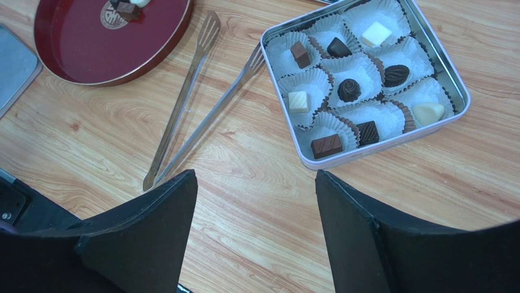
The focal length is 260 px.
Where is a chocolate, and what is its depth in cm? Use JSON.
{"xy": [349, 90], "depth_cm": 32.1}
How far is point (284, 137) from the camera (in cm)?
35.2
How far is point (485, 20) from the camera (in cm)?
33.3
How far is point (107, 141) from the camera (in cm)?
40.7
